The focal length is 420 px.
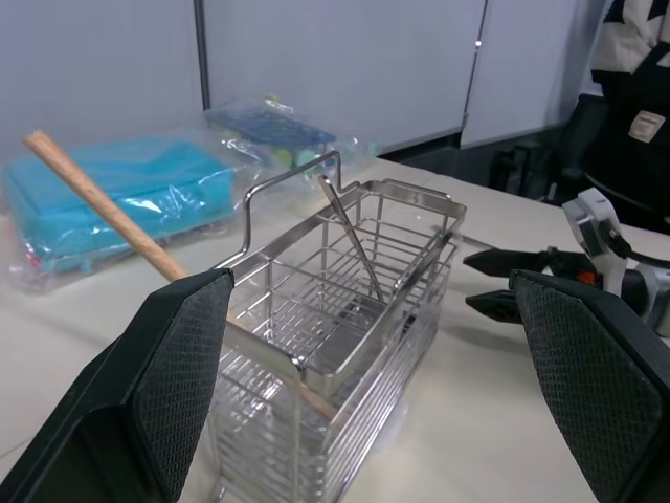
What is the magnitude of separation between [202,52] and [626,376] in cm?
106.0

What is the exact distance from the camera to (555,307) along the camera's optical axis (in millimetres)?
81

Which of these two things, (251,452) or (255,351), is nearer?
(255,351)

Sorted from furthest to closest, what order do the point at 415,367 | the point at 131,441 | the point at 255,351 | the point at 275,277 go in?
the point at 415,367 → the point at 275,277 → the point at 255,351 → the point at 131,441

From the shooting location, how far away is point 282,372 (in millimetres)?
161

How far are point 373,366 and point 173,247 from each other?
35.2 centimetres

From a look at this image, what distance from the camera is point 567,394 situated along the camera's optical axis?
79 millimetres

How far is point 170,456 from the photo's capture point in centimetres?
6.7

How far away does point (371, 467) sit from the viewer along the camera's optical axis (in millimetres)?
274

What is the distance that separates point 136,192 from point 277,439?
34.2 cm

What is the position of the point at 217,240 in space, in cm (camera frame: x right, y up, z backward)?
(-14.8, 1.7, -52.0)

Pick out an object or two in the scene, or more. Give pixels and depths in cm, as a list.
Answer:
- light wooden chopstick (115, 217): 16.7 cm
- slim metal utensil (352, 236): 29.1 cm

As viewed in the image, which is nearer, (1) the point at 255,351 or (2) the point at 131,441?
(2) the point at 131,441

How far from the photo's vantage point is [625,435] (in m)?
0.063

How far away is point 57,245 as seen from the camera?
403 millimetres

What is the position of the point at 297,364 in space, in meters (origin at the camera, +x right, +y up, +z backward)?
(-0.014, -0.041, -0.154)

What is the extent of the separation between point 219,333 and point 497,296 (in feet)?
0.953

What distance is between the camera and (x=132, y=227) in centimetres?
17.1
